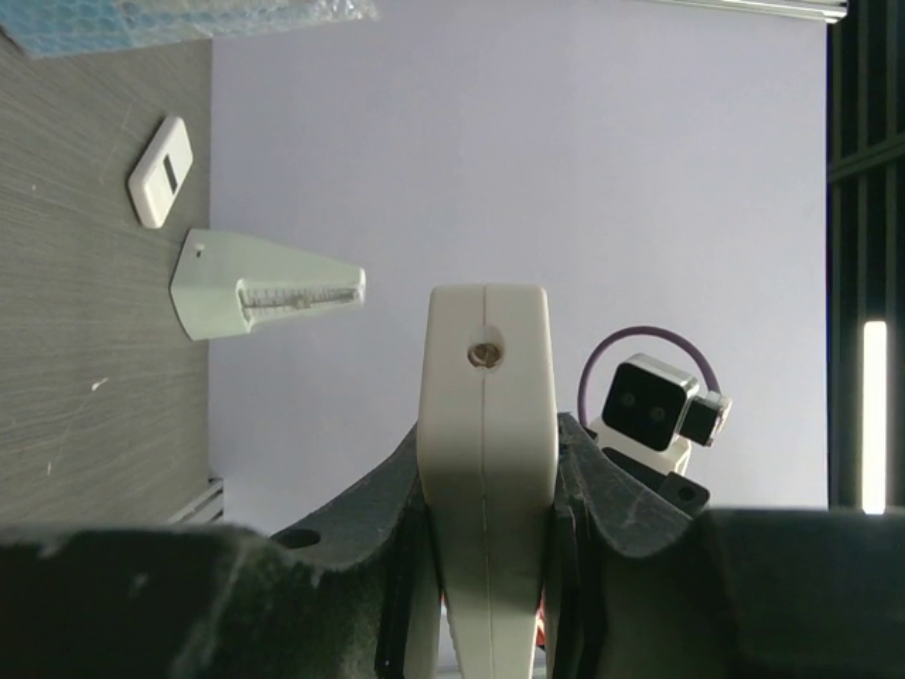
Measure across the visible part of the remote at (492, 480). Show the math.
Real size: about 2.0 cm
Edge pixels: (420, 480), (555, 480)
Size in pixels = 555 - 420 = 135 px
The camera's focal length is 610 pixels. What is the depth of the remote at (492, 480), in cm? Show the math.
Distance = focal length * real size / size in pixels = 610 * 2.0 / 135 = 9.0 cm
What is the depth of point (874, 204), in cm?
251.6
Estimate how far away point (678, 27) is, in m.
0.93
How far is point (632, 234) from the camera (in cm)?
92.1
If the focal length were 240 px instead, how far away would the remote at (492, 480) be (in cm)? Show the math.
Distance = focal length * real size / size in pixels = 240 * 2.0 / 135 = 3.6 cm
